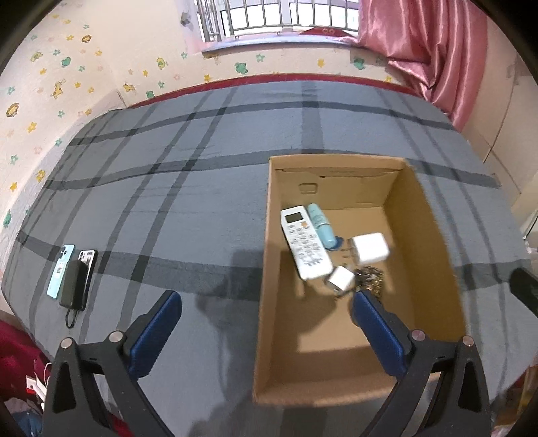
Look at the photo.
Input: Looking at the frame, which way is the remote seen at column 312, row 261 from the box seen at column 314, row 358, up or down?
A. up
B. down
Output: A
Input: Can you tell me if the remote is too wide for a gripper that opens to 4 inches?
A. No
B. Yes
Output: A
